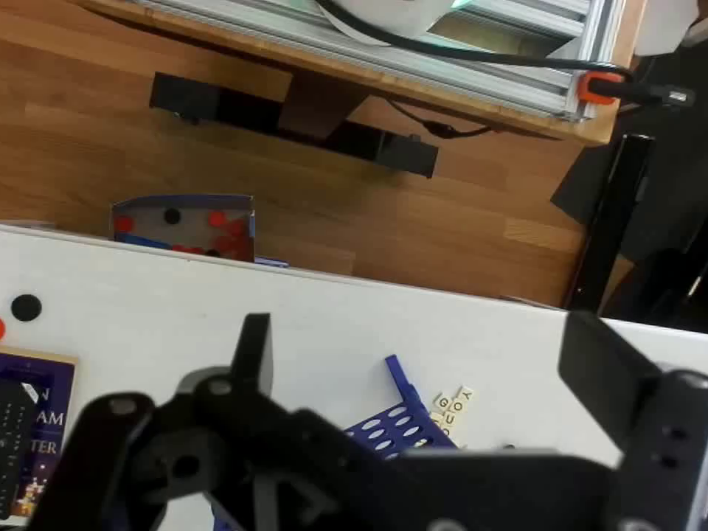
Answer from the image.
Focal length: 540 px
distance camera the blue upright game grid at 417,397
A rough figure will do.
Roughly 66 centimetres from the viewpoint.
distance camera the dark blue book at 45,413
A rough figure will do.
Roughly 60 centimetres from the viewpoint.
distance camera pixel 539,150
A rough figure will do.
Roughly 141 centimetres from the viewpoint.
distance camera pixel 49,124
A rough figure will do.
Roughly 116 centimetres from the viewpoint.
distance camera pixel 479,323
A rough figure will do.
Roughly 73 centimetres from the viewpoint.
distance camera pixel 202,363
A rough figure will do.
Roughly 66 centimetres from the viewpoint.
